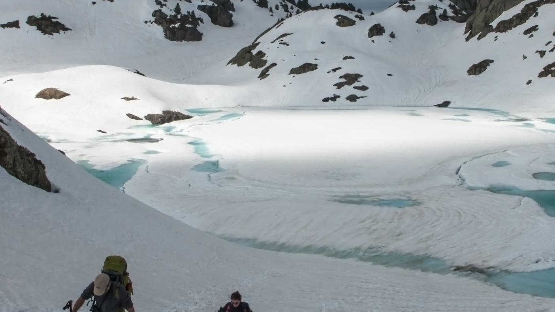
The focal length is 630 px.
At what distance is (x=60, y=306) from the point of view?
39.4ft

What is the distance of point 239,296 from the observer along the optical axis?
10809 mm

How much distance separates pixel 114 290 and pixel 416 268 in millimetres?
16751

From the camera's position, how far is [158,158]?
1926 inches

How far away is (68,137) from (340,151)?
29.2 m

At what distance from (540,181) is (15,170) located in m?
29.3

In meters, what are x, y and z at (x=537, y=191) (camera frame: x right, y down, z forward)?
(14.60, 2.01, 34.46)

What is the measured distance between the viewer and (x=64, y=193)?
20.7 metres

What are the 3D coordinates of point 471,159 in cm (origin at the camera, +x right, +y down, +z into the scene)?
(1387, 27, 4388)

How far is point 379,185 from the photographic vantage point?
36680mm

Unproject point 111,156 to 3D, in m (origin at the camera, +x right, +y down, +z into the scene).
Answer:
(-13.18, 0.05, 50.96)

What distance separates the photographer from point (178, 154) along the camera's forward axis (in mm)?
50463

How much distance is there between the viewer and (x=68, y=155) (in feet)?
167

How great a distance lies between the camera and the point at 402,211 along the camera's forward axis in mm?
30388

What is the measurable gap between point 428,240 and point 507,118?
172 feet

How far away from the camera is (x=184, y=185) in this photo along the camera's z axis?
38747 mm
